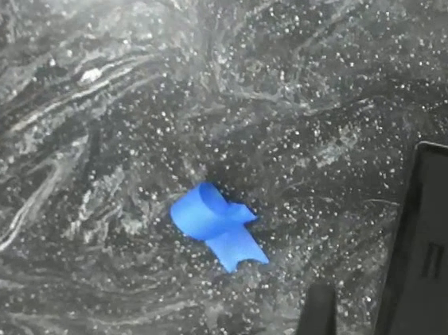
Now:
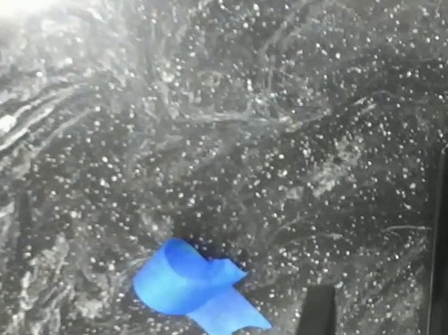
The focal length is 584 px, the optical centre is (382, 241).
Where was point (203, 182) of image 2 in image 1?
[234, 143]
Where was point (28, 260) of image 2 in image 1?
[91, 182]
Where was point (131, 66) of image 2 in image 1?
[196, 47]
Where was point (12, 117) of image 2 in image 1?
[98, 71]
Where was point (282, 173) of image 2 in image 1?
[296, 145]
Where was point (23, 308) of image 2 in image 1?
[80, 218]
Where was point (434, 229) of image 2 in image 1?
[401, 205]
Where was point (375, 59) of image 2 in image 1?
[379, 71]
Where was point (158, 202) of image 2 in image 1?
[198, 153]
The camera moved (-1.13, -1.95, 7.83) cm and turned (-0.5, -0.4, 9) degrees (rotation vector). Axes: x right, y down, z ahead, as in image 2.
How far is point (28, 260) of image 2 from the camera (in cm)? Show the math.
In image 1: (91, 182)
Lens distortion: small
With the camera's turn undone = (91, 182) rotated by (0.5, 0.4, -9) degrees = (90, 223)
Disparity in x = 90 − 28 = 62 px
Pixels from centre = 90 − 382 = -292 px
Depth = (focal length × move right − pixels from centre × move ahead) / disparity = (584 × (-1.13) − (-292) × 7.83) / 62 = (-659.92 − (-2286.36)) / 62 = 1626.44 / 62 = 26.2 cm
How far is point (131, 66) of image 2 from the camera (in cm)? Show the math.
In image 1: (196, 47)
Lens distortion: small
With the camera's turn undone = (196, 47) rotated by (0.5, 0.4, -9) degrees = (172, 73)
Disparity in x = 172 − 131 = 41 px
Pixels from centre = 172 − 382 = -210 px
Depth = (focal length × move right − pixels from centre × move ahead) / disparity = (584 × (-1.13) − (-210) × 7.83) / 41 = (-659.92 − (-1644.3)) / 41 = 984.38 / 41 = 24.0 cm
